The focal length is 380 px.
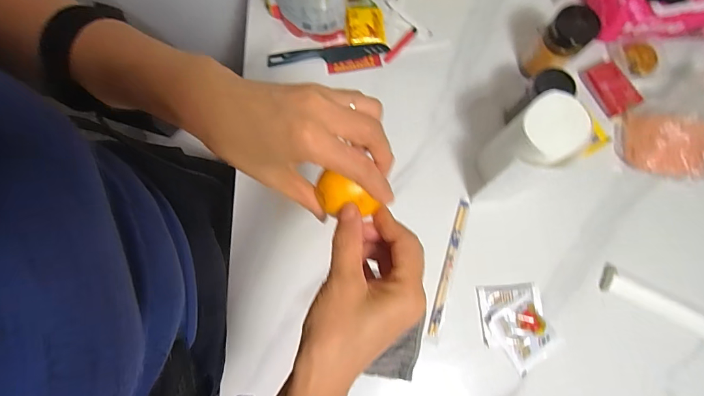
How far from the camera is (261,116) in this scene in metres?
0.23

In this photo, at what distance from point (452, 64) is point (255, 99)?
479 millimetres

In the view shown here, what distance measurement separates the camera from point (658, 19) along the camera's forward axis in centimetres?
59.4

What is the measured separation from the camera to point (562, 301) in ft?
1.79

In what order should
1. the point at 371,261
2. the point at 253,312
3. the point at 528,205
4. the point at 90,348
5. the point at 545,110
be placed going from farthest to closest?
1. the point at 528,205
2. the point at 253,312
3. the point at 545,110
4. the point at 371,261
5. the point at 90,348

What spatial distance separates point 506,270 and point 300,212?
317 mm

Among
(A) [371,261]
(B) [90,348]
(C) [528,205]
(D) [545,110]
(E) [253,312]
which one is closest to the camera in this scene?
(B) [90,348]

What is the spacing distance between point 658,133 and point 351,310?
591mm

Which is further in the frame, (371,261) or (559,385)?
(559,385)

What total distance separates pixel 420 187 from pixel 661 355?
15.88 inches

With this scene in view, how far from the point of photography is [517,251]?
562 millimetres

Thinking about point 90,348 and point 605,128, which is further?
point 605,128

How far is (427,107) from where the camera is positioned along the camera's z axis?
0.61 meters

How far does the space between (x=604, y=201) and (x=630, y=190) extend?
5.2 centimetres

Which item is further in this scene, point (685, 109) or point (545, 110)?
point (685, 109)

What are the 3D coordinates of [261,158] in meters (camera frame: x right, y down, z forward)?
(-0.057, -0.025, 0.241)

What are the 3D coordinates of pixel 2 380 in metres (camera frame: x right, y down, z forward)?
(-0.123, 0.064, 0.134)

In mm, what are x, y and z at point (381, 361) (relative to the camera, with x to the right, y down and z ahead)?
(40, 220, 508)

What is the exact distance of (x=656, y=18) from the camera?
59.4cm

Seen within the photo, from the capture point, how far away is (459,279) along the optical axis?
54.7cm

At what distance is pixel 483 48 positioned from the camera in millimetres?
638

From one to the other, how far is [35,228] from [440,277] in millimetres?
472

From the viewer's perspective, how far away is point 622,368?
51.8 cm
